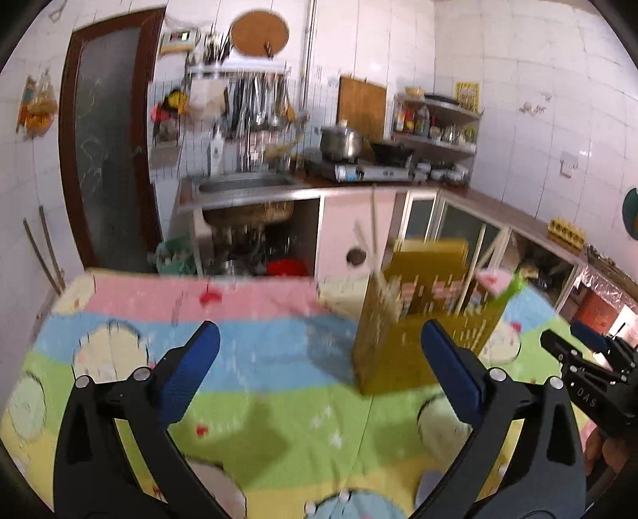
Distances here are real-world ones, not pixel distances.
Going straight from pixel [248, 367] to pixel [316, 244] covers 38 inches.
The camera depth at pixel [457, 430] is 8 inches.
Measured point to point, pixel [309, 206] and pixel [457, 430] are 43 inches apart.
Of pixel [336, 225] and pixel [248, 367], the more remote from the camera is pixel [336, 225].
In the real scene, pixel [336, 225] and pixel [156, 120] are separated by 45 inches, point to point.
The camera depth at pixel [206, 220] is 39 inches.
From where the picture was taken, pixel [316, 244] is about 48 inches away.
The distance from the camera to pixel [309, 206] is 46 inches.
